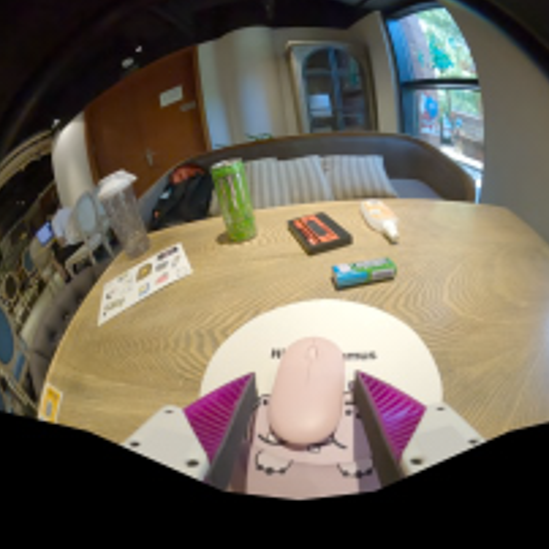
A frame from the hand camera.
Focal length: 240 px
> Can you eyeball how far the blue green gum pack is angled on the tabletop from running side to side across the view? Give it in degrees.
2 deg.
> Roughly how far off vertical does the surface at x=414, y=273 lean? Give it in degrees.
90 deg.
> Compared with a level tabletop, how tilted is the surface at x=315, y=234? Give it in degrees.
1 deg.
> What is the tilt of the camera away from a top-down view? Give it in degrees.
54 deg.
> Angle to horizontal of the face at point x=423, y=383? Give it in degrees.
1 deg.
